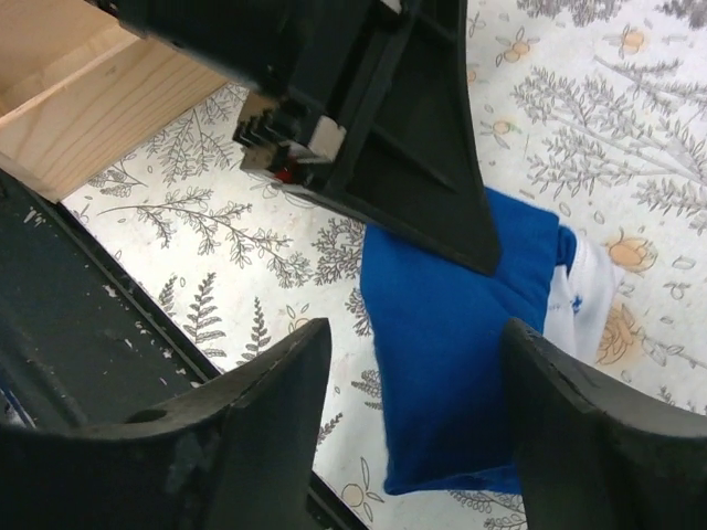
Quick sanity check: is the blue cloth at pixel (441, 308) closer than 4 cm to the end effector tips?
Yep
